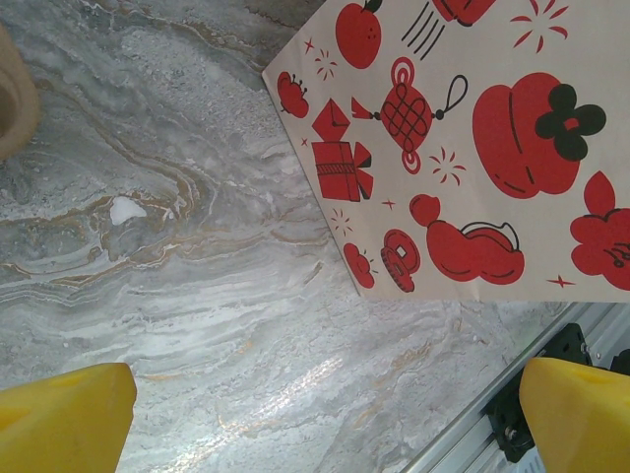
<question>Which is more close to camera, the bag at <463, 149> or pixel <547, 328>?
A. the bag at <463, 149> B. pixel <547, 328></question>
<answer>A</answer>
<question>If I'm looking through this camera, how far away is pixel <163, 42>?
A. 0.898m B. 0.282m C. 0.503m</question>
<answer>B</answer>
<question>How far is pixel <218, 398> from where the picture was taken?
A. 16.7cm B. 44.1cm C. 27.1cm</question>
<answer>C</answer>
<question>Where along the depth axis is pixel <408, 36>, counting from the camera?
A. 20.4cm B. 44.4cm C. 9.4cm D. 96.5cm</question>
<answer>A</answer>
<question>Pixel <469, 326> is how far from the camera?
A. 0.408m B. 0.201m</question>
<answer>A</answer>
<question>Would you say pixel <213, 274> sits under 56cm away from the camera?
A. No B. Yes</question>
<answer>B</answer>
